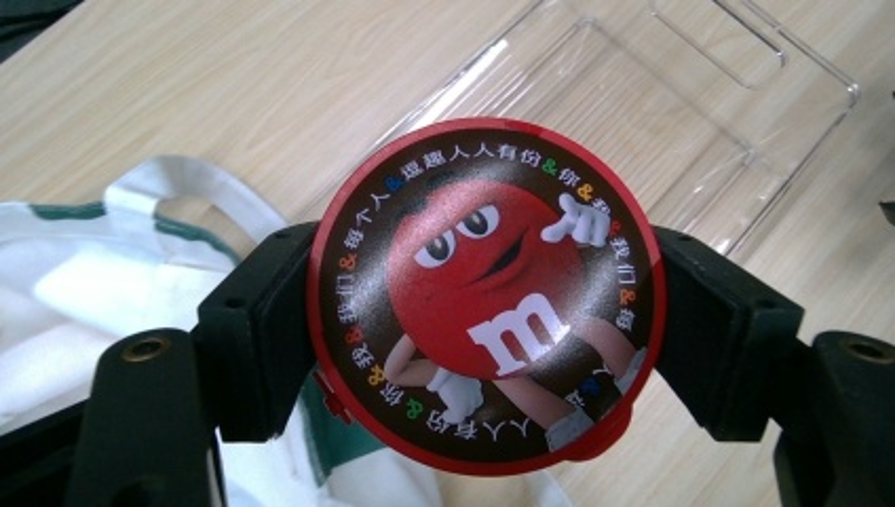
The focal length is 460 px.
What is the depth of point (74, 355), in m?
0.249
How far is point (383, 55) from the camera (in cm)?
31.8
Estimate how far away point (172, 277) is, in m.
0.235
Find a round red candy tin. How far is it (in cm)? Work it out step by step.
Pixel: (486, 279)
Opposite edges: (485, 119), (485, 474)
Apparent span = 474 - 119 = 355 px
Actual span ≈ 6.2 cm
Depth = focal length × actual span / apparent span = 460 × 6.2 / 355 = 8.0 cm
